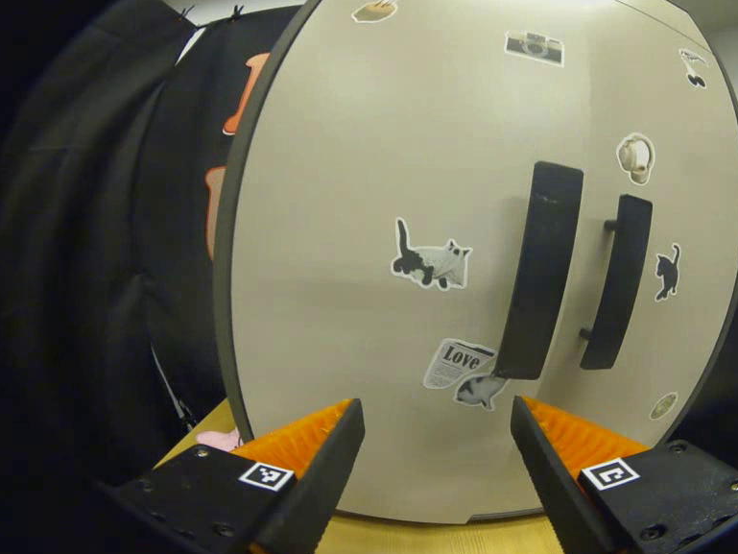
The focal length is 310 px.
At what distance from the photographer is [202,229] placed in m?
0.671

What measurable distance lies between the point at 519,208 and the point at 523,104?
8.4 cm

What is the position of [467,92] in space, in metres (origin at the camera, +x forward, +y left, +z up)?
(0.157, -0.057, 0.136)

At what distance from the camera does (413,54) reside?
158 mm

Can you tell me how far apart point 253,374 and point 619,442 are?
9.38 inches

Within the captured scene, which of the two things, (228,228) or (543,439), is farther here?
(228,228)

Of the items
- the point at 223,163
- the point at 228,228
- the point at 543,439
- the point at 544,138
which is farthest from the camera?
the point at 223,163

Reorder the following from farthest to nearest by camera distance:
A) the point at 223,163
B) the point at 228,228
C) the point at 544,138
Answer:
the point at 223,163, the point at 228,228, the point at 544,138

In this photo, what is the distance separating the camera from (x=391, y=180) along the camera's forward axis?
6.98 inches

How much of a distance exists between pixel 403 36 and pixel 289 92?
0.095 metres

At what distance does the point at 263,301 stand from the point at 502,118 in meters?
0.211

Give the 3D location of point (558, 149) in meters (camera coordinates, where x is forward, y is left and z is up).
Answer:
(0.155, -0.119, 0.095)

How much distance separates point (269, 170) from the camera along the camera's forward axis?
0.189 meters

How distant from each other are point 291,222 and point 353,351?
0.343 feet

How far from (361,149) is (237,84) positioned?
730 millimetres

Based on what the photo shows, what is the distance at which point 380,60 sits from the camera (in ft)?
0.533

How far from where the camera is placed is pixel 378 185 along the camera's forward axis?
17.9 cm

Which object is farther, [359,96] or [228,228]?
[228,228]

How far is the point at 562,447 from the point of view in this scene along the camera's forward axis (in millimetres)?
77

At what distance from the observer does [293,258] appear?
197mm

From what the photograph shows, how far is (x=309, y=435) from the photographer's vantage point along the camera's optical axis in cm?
11.0

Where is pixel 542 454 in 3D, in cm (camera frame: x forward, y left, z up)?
(7.9, -5.6, -7.4)
